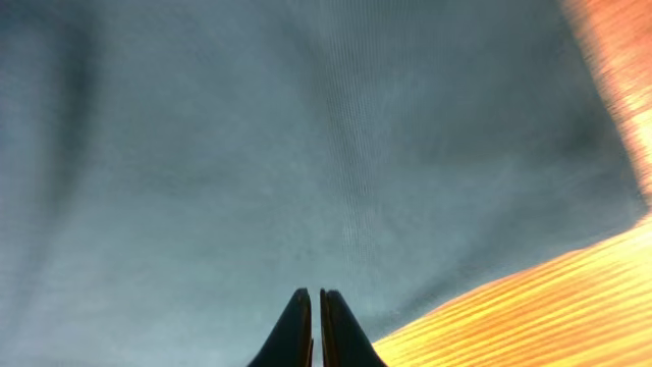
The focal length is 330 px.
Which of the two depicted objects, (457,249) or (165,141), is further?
(457,249)

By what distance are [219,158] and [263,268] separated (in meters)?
0.06

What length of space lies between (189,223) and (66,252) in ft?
0.22

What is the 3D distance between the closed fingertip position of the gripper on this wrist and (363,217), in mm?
63

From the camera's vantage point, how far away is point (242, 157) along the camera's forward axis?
137 millimetres

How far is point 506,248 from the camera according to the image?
16.2 cm

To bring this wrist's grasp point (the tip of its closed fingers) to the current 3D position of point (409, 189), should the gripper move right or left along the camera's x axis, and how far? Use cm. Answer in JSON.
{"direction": "right", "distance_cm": 3.8}

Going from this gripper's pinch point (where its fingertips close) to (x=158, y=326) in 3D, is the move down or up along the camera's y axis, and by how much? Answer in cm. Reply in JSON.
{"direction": "down", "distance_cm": 4.9}

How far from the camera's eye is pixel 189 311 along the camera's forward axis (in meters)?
0.18

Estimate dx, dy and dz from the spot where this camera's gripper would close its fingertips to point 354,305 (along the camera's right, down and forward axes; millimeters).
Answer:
(17, 33, 87)

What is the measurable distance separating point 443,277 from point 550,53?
112 mm

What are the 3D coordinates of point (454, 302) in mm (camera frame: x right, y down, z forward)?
(73, 66, 181)

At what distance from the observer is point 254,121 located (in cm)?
12.9

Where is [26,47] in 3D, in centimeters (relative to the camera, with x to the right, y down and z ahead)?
(-10.4, -4.8, 11.5)

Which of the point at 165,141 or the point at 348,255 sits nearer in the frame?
the point at 165,141

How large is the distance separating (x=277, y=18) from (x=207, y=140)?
0.05 m

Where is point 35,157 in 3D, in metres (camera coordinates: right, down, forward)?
(-0.120, -0.010, 0.136)

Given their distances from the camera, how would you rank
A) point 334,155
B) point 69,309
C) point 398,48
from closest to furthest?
point 398,48 < point 334,155 < point 69,309

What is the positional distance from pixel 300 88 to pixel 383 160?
0.148 feet

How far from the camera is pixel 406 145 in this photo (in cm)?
13.5

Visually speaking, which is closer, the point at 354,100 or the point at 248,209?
the point at 354,100

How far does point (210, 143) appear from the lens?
13.4cm

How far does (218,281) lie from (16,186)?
0.323 ft

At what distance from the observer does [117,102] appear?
0.411 feet

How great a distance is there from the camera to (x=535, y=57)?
118 millimetres

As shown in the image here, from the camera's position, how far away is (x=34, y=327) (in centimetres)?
19.0

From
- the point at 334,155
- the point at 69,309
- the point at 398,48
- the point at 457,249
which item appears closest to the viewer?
the point at 398,48
